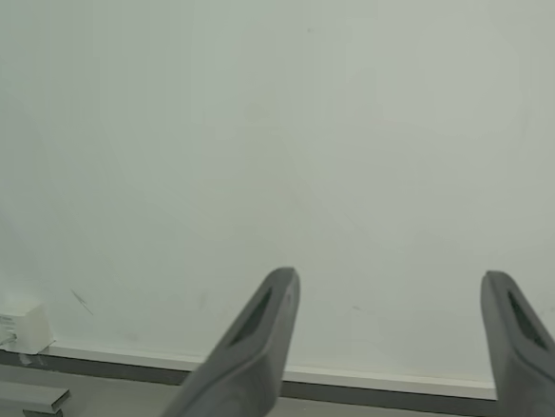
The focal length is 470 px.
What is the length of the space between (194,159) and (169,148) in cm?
4.2

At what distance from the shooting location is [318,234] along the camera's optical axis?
715mm

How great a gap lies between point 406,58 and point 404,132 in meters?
0.092

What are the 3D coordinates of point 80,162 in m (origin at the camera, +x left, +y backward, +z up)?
(0.309, -0.858, 0.071)

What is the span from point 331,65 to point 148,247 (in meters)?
0.447

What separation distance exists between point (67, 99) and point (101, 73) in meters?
0.081

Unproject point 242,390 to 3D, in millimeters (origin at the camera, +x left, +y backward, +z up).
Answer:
(6, -82, -31)

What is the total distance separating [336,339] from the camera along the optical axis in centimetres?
76.7

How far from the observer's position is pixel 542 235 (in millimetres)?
569

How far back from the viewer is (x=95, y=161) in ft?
2.770

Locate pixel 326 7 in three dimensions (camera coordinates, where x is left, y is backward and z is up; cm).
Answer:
(-6.2, -60.5, 25.0)

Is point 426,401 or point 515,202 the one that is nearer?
point 515,202

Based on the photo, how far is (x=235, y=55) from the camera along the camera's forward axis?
26.77 inches

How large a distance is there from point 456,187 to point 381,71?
178mm

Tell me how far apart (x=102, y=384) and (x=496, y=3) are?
3.187 ft

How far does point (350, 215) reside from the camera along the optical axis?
0.683m

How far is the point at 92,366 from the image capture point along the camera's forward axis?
101.1 cm

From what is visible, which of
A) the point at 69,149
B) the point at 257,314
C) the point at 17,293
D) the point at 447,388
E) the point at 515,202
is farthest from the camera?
the point at 17,293

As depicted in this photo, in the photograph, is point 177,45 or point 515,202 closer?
point 515,202

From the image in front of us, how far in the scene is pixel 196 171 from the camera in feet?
2.522

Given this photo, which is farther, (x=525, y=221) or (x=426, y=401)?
(x=426, y=401)

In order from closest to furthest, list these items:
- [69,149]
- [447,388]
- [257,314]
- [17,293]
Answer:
[257,314] < [447,388] < [69,149] < [17,293]

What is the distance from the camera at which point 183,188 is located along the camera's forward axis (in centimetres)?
79.0
